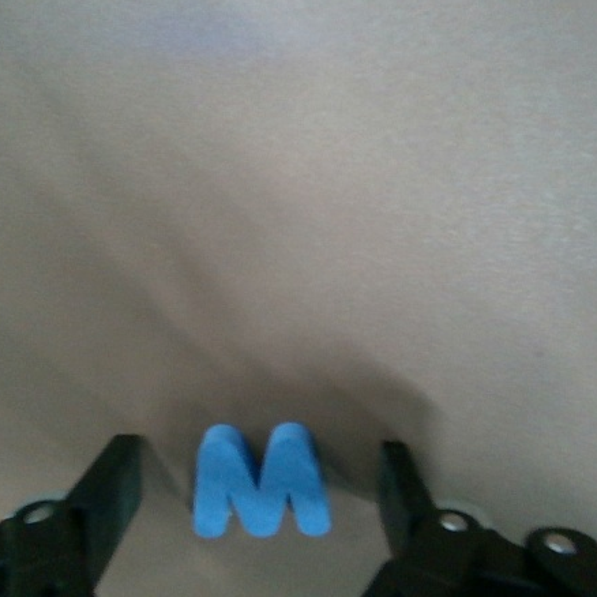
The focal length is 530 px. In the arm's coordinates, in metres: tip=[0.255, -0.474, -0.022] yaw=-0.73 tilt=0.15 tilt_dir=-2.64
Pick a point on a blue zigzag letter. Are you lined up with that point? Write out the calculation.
Blue zigzag letter: at (228, 477)
Going straight down, the gripper lands at: (258, 475)
Gap right in the picture ≈ -0.006 m
Gap up in the picture ≈ 0.012 m
Picture right, in the arm's axes = (cos(yaw), sin(yaw)) = (cos(-0.73), sin(-0.73)) = (0.745, -0.667)
Picture up, in the arm's axes = (-sin(yaw), cos(yaw)) = (0.667, 0.745)
Move = gap right × picture right + gap up × picture up = -0.006 × (0.745, -0.667) + 0.012 × (0.667, 0.745) = (0.004, 0.013) m
Goal = tip + move = (0.255, -0.474) + (0.004, 0.013) = (0.259, -0.461) m
Length of the move = √(0.004² + 0.013²) = 0.014 m
Lined up (within 0.02 m)? 0.014 < 0.02, so yes
